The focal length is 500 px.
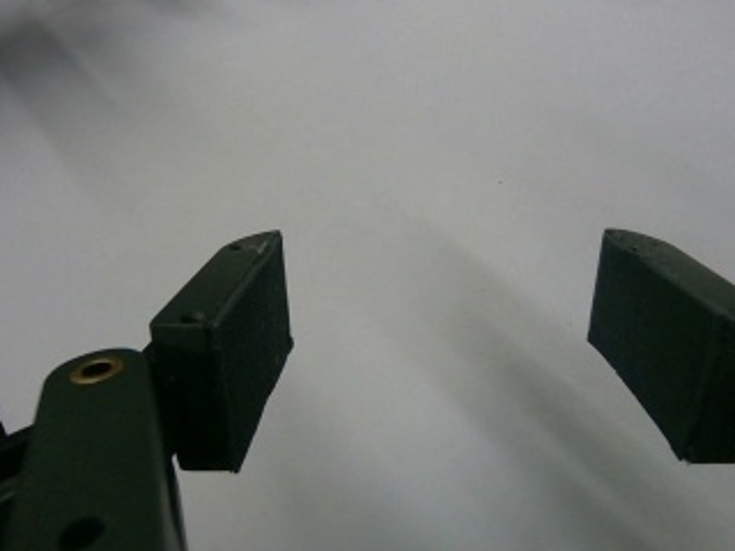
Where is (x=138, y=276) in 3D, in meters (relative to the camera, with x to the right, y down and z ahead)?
(-0.092, 0.000, 0.209)

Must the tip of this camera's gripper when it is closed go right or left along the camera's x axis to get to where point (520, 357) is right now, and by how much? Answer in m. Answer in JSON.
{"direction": "right", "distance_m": 0.027}

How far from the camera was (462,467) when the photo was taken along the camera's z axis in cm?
13.4

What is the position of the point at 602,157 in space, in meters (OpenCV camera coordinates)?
(0.082, -0.041, 0.166)

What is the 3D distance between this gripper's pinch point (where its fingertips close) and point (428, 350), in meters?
0.046

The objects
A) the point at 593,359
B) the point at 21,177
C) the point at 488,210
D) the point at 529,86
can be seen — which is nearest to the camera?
the point at 593,359

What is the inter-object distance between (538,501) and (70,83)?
1.063ft

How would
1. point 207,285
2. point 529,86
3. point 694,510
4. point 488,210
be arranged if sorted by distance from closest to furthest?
point 207,285 < point 694,510 < point 488,210 < point 529,86

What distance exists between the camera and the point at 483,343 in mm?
149

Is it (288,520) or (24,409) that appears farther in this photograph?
(24,409)

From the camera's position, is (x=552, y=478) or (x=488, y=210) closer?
(x=552, y=478)

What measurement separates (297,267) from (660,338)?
13.1 cm

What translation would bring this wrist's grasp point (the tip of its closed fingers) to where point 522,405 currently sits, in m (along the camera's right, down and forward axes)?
(0.026, 0.030, 0.026)

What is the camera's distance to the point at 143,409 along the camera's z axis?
0.065 meters

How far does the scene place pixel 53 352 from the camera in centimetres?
20.4

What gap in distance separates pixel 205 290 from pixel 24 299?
186 mm

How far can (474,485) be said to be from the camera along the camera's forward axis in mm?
131

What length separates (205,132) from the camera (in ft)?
0.789

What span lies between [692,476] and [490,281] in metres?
0.075

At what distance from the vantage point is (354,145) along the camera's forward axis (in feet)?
0.677

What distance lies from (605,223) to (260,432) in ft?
0.420

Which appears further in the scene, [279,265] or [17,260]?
[17,260]

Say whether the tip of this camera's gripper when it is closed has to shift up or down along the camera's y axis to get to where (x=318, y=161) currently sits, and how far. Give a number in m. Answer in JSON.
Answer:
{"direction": "up", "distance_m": 0.053}

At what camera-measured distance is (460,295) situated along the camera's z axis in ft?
0.522

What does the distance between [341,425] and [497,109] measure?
0.432ft

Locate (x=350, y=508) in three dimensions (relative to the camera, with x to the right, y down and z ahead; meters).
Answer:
(-0.004, 0.065, 0.139)

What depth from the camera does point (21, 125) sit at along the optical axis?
0.293 metres
